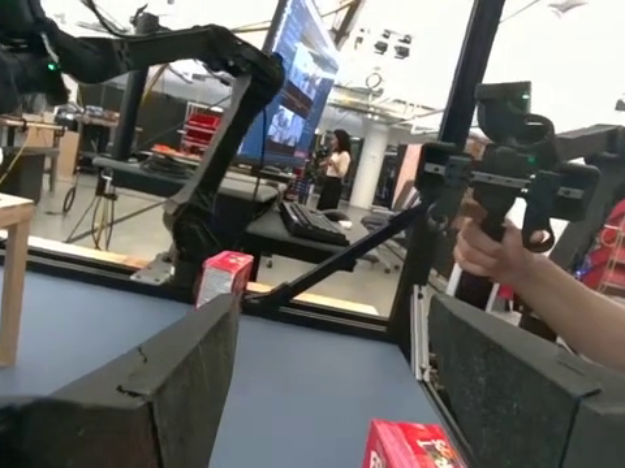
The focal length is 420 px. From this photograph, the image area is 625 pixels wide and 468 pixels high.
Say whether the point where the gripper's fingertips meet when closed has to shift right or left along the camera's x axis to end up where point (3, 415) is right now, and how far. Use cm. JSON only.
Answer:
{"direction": "left", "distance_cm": 3.2}

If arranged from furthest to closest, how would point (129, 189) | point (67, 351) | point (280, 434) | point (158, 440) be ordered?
1. point (129, 189)
2. point (67, 351)
3. point (280, 434)
4. point (158, 440)

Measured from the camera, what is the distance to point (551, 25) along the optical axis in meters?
4.106

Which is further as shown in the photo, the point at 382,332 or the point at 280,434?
the point at 382,332

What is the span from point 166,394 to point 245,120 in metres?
0.614

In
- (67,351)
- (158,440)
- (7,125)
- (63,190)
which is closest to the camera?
(158,440)

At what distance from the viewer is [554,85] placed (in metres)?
4.220

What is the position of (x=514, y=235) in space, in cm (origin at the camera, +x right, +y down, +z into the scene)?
(21.8, 0.2, 46.2)

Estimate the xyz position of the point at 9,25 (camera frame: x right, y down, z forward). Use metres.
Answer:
(-0.342, -0.236, 0.461)

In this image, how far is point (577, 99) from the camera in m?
4.200

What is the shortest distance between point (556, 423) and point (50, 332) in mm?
550

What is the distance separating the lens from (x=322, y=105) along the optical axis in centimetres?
147.7

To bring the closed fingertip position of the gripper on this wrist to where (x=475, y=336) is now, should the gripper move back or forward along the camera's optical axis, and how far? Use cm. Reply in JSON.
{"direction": "back", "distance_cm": 2.6}

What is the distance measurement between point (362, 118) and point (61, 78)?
4.572 metres

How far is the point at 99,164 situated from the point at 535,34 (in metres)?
4.473

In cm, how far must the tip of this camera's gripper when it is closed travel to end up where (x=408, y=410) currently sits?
45.0

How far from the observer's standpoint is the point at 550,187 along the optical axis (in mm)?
426

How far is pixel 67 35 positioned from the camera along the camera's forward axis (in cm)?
48.9

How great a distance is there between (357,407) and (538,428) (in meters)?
0.451

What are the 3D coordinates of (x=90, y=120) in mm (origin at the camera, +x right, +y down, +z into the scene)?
(-2671, -1371, 4960)

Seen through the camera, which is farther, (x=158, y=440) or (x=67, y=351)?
(x=67, y=351)

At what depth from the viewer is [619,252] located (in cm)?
437.7

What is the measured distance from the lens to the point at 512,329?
8.3 cm

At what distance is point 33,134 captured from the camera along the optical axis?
430.7 cm

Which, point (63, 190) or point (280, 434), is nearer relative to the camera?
point (280, 434)

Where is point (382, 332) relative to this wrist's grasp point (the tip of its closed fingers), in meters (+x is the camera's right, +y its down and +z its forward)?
(0.108, 0.141, 0.587)

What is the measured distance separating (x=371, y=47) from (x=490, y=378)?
516.7cm
